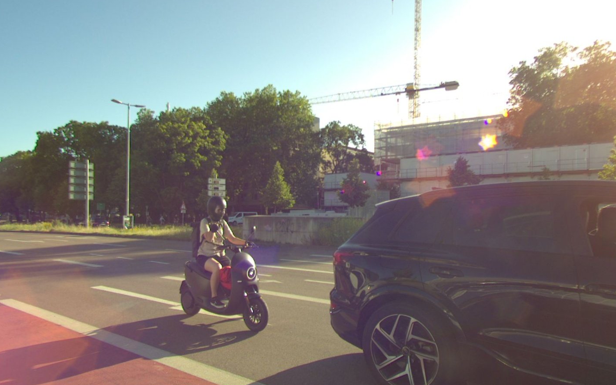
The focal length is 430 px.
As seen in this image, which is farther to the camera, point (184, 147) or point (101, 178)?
point (101, 178)

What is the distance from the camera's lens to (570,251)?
2.76 metres

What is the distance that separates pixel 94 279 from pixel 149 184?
5344 cm

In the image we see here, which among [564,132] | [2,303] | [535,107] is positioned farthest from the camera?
[535,107]

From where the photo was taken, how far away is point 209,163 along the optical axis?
65.6 metres

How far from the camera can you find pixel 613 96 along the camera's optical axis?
156ft

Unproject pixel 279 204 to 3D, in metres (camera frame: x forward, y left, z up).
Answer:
(40.78, 2.75, -1.12)

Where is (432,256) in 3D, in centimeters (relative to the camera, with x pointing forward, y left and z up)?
(316, -90, -45)

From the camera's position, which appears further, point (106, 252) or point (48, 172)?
point (48, 172)

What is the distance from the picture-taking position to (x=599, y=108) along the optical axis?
5371cm

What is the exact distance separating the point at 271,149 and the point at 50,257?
6007 centimetres

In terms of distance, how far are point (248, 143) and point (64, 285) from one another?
71727mm

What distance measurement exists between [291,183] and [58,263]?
221ft

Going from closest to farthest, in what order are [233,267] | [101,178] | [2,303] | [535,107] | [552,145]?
[233,267]
[2,303]
[552,145]
[535,107]
[101,178]

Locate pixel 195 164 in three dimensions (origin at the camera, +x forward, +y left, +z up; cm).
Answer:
(6074, 1590, 385)

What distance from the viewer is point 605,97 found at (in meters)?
51.1

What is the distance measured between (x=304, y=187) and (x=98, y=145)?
37.0m

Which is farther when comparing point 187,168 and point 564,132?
point 187,168

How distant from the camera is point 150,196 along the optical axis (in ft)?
217

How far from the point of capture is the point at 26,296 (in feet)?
25.4

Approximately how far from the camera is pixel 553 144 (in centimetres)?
5456

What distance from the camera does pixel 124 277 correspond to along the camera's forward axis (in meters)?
9.86

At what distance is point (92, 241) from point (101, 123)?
197 feet
